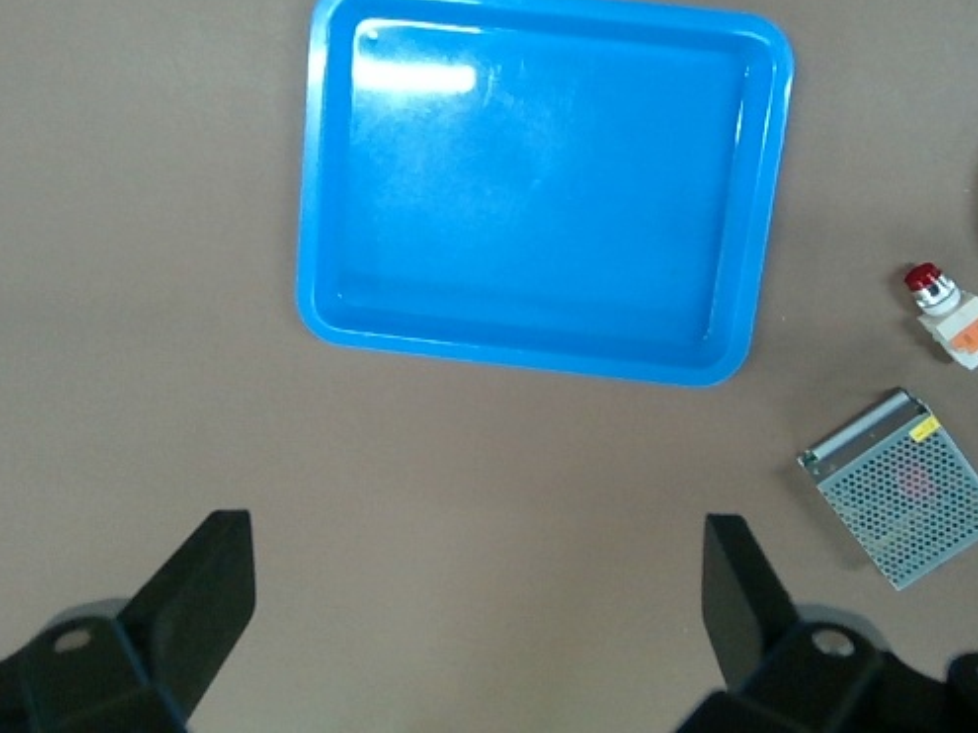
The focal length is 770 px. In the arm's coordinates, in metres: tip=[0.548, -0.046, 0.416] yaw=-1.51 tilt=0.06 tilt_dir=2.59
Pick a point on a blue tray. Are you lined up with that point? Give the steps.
Blue tray: pixel (540, 168)
Where the gripper would land: (532, 273)
Offset right in the image ~ 0.007 m
Offset up in the image ~ 0.078 m
Image right, in the arm's axes = (cos(yaw), sin(yaw)) = (cos(-1.51), sin(-1.51)) = (0.061, -0.998)
Image up, in the arm's axes = (-sin(yaw), cos(yaw)) = (0.998, 0.061)
Move = offset right * image right + offset up * image up = 0.007 * (0.061, -0.998) + 0.078 * (0.998, 0.061) = (0.078, -0.002) m
New position = tip + move = (0.548, -0.046) + (0.078, -0.002) = (0.626, -0.048) m
Length of the move = sqrt(0.078**2 + (-0.002)**2) = 0.078 m
Lined up (within 0.02 m)? 0.078 >= 0.02, so no
